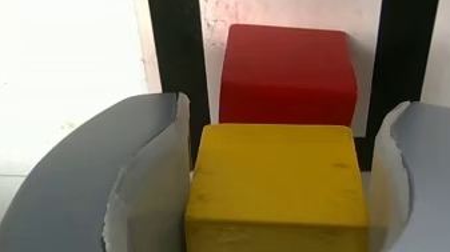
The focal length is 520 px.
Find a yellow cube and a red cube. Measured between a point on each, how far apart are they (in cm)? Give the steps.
Yellow cube: pixel (274, 211), depth ≈ 11.4 cm
Red cube: pixel (287, 75), depth ≈ 15.9 cm
Difference in the image plane ≈ 3.8 cm
Depth difference = 15.9 - 11.4 = 4.5 cm
Straight-line distance = sqrt(difference in the image plane^2 + depth difference^2) = sqrt(3.8^2 + 4.5^2) = 5.9 cm
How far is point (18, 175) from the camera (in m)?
0.246
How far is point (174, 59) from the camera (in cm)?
19.8
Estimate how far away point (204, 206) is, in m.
0.117
